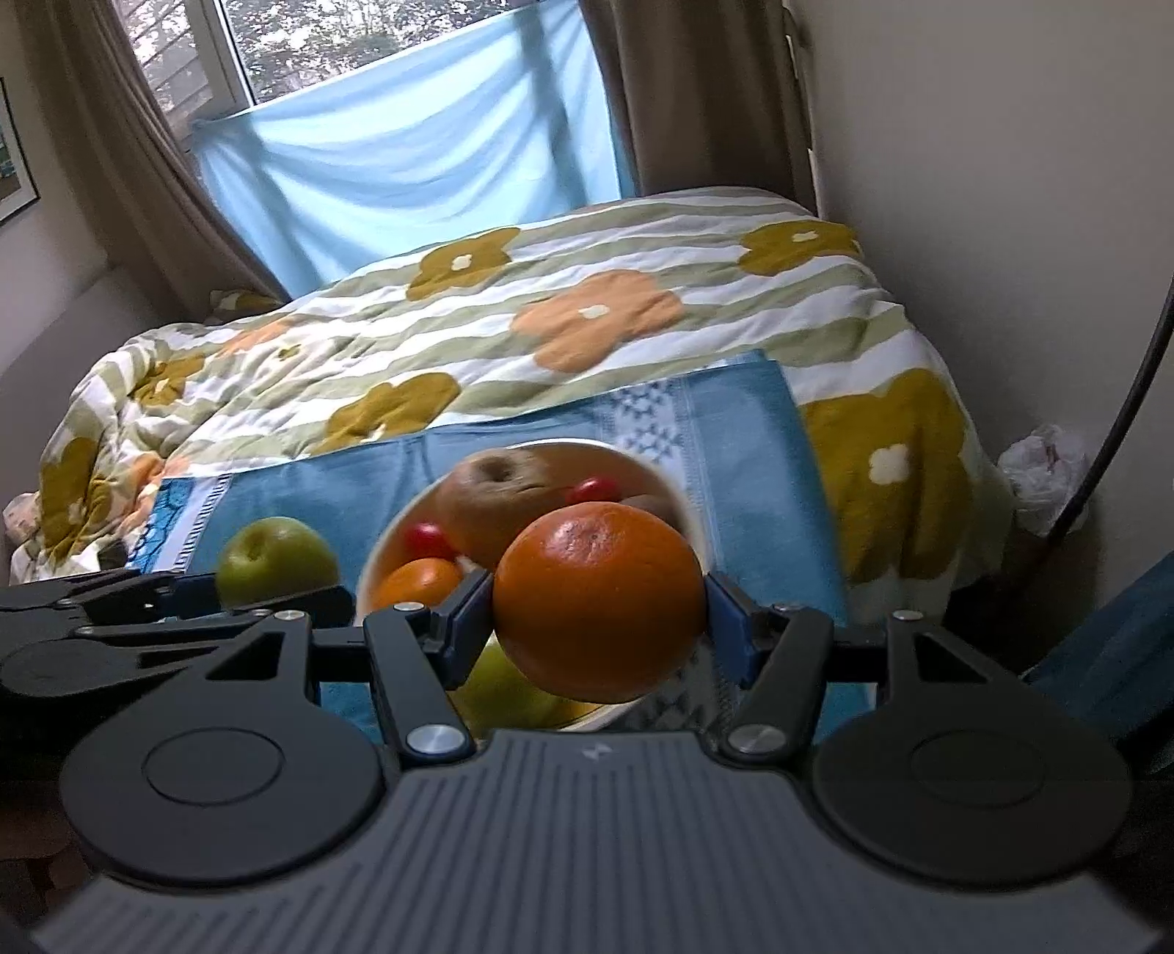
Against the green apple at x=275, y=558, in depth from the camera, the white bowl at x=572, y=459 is farther.
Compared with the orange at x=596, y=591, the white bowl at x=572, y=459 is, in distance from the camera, farther.
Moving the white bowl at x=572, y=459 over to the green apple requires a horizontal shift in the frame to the left.
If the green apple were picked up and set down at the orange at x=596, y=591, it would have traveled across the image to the right.
